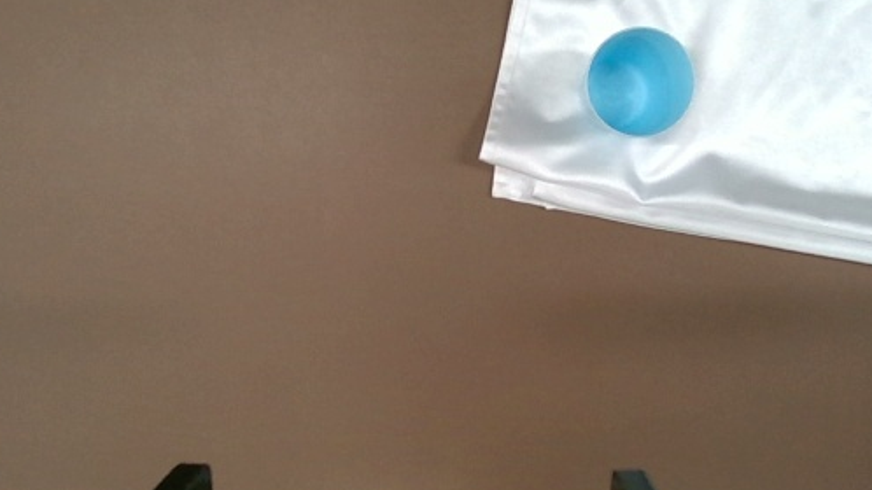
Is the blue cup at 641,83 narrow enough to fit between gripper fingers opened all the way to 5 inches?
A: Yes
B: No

A

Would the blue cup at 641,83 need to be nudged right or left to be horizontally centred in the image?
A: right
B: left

B

